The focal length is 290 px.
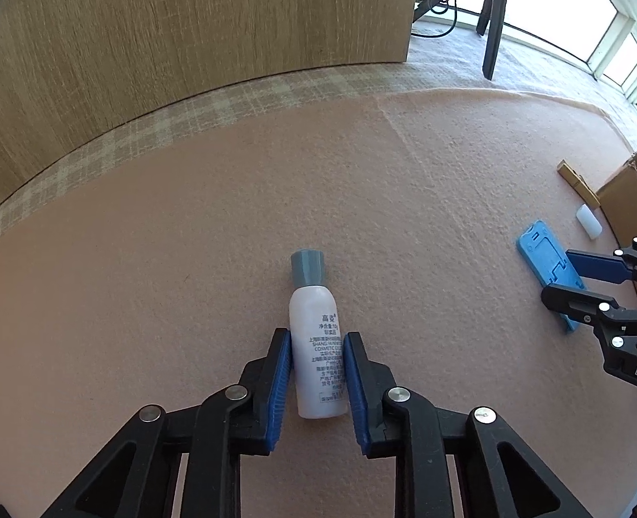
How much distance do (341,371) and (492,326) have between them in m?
0.092

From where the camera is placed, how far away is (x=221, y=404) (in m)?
0.070

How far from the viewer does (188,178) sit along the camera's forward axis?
15.7 cm

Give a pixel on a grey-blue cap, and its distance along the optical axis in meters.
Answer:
(308,269), 0.124 meters

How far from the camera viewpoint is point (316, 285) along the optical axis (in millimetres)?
121

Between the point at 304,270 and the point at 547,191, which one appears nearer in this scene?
the point at 304,270

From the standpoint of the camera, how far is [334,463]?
0.350ft

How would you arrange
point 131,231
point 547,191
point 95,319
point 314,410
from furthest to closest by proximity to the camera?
1. point 547,191
2. point 131,231
3. point 95,319
4. point 314,410

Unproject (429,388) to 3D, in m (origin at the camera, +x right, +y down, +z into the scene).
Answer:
(0.054, 0.062, 0.122)

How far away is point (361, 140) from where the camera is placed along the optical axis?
175 millimetres

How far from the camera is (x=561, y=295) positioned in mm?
128

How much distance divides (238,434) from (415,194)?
6.00 inches

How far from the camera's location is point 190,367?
11.8 centimetres

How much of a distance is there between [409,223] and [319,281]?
6.6cm

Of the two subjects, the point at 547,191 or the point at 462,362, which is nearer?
the point at 462,362

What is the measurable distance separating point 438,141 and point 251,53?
0.516 feet

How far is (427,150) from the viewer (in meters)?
0.178

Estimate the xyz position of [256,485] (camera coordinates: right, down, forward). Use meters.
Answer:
(-0.028, 0.104, 0.100)
